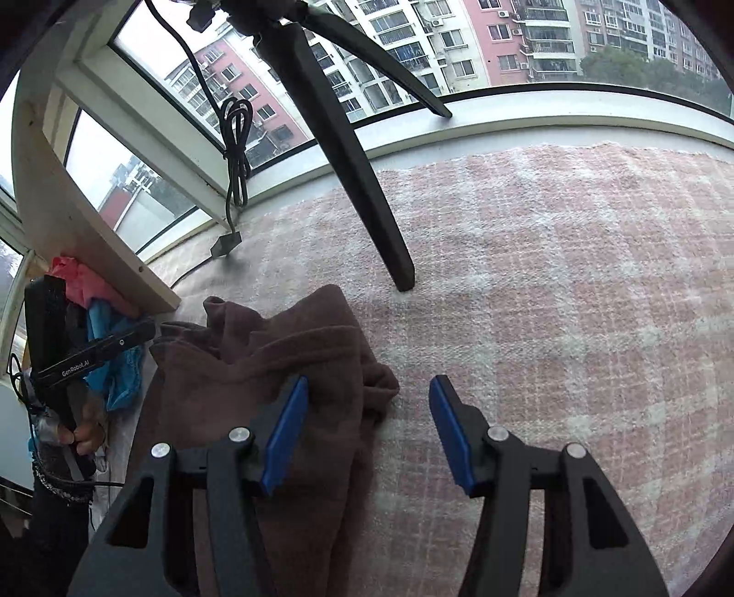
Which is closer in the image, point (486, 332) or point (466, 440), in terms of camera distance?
point (466, 440)

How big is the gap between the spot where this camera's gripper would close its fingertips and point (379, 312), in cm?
4.0

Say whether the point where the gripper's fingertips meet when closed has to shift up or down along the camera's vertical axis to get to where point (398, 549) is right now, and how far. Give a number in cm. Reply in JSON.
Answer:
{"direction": "down", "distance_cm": 7.2}

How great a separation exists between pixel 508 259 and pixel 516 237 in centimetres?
1.5

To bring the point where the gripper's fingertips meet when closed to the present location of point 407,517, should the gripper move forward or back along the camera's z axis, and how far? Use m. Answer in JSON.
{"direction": "back", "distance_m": 0.031}

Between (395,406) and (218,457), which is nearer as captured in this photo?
(218,457)

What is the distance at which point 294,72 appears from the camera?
10.0cm

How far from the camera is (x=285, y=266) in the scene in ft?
0.675

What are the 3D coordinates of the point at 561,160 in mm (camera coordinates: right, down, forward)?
(127, -94, 133)

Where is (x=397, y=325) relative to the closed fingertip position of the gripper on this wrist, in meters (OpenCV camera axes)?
(0.015, -0.027, 0.013)

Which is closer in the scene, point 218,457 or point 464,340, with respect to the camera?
point 218,457

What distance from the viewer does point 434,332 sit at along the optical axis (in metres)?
0.131

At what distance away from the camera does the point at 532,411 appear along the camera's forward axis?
0.096 metres

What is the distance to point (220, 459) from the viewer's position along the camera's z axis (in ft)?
0.208

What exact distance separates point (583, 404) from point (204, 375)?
0.691 feet

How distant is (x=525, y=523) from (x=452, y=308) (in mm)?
102

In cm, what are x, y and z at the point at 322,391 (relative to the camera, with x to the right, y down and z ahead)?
(-2.0, 4.0, 12.9)

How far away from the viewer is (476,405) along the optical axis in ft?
0.356

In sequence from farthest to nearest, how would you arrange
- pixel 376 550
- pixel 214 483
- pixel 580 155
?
pixel 580 155, pixel 376 550, pixel 214 483

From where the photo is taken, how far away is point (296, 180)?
25.4 centimetres

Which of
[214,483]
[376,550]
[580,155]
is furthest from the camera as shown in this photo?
[580,155]

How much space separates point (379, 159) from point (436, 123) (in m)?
0.058

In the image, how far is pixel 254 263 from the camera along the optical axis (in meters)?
0.229

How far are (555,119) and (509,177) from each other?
8.6 centimetres

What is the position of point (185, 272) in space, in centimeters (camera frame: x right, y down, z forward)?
(-23.0, -4.3, 30.9)

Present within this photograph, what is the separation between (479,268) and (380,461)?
0.105m

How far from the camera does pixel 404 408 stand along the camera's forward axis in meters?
0.123
